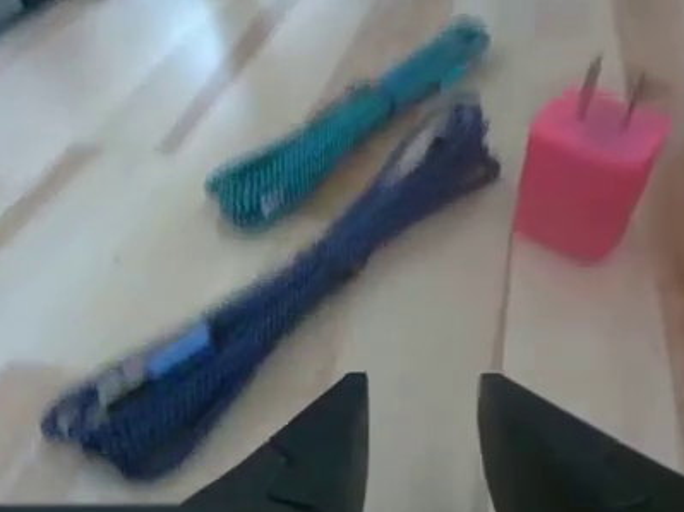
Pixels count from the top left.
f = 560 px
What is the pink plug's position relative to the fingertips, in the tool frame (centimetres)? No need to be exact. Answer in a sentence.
The pink plug is 5 cm to the right, 3 cm up and 7 cm forward.

